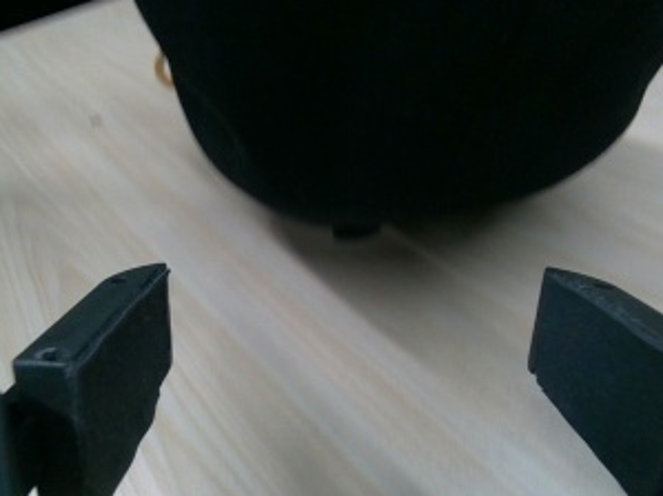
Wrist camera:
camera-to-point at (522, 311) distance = 179 millimeters
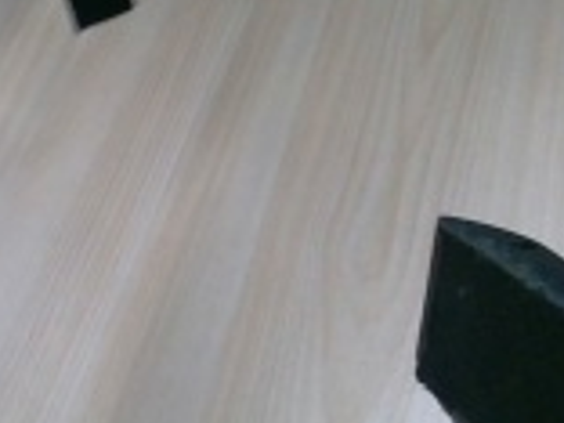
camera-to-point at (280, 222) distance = 254 millimeters
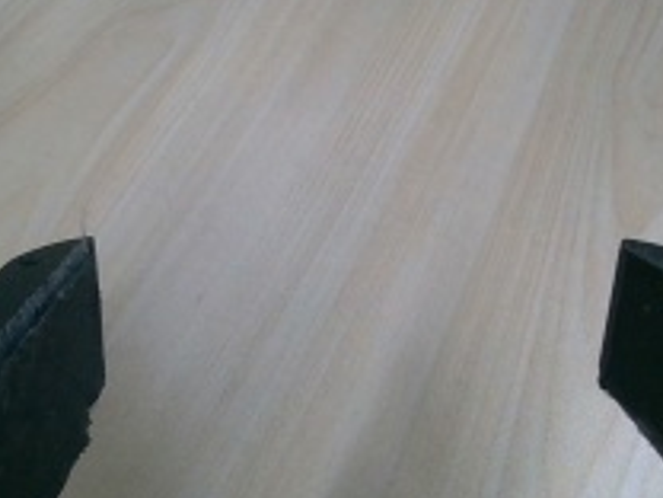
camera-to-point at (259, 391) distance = 177 millimeters
